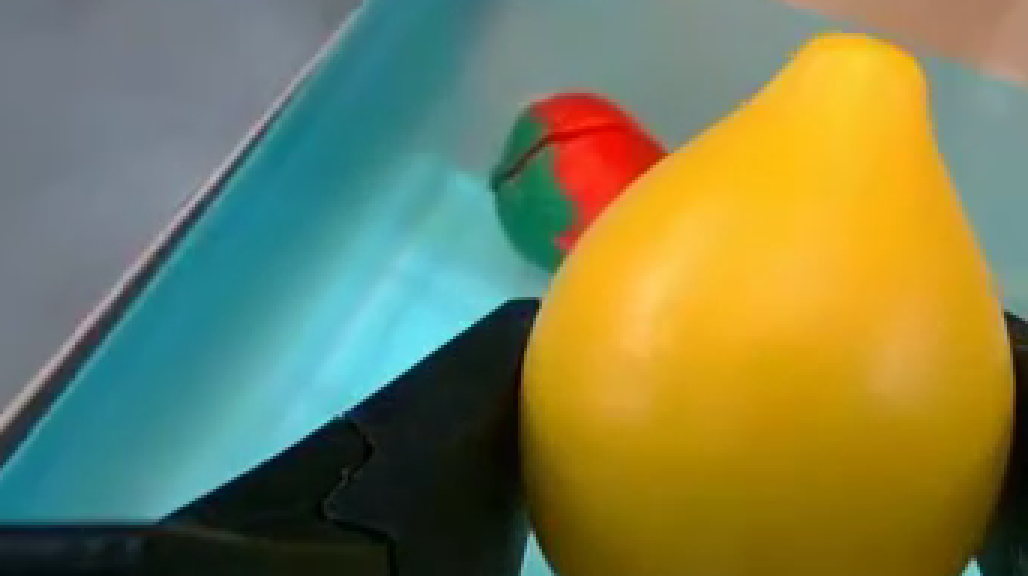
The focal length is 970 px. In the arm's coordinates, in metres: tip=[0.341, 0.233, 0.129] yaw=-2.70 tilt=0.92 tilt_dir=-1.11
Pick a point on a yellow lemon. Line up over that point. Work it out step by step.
Yellow lemon: pixel (768, 373)
Where the gripper would land: (749, 344)
Gap right in the image ≈ -0.001 m
Gap up in the image ≈ -0.015 m
Image right, in the arm's axes = (cos(yaw), sin(yaw)) = (cos(-2.70), sin(-2.70)) = (-0.904, -0.427)
Image up, in the arm's axes = (-sin(yaw), cos(yaw)) = (0.427, -0.904)
Move = gap right * image right + gap up * image up = -0.001 * (-0.904, -0.427) + (-0.015) * (0.427, -0.904) = (-0.006, 0.014) m
Target = tip + move = (0.341, 0.233) + (-0.006, 0.014) = (0.335, 0.247) m
Distance to move = sqrt((-0.006)^2 + 0.014^2) = 0.015 m
Lined up before moving (within 0.02 m)? 0.015 < 0.02, so yes
